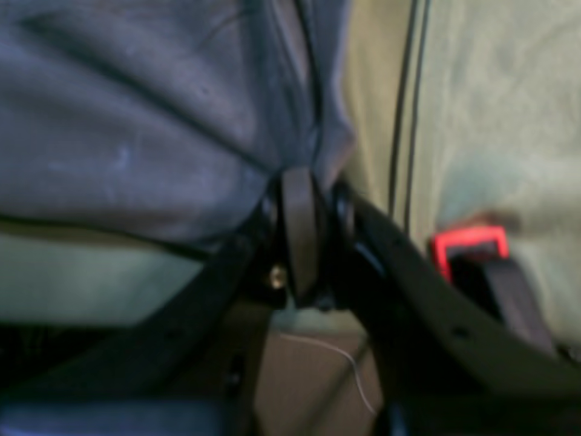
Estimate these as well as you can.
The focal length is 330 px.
Measure the straight-line distance from the spot at (552, 51) to the t-shirt located at (114, 122). Measure in inches. Reply in plain English.
Approximately 7.1in.

Quick sanity check: the t-shirt located at (114, 122) more than 7.9in out from the camera? Write 1 for yes and 0 for no.
0

Could you work out the distance between the spot at (44, 47) and the spot at (164, 321)? Measure in inches. Reply in plain English.
It comes to 4.7in.

Which one is more distant from the lens: the spot at (157, 38) or the spot at (164, 321)? Reply in plain English.
The spot at (157, 38) is deeper.

From the camera, how far is the spot at (537, 138)? Measure in inches. Reply in plain English.
Maybe 5.2in.

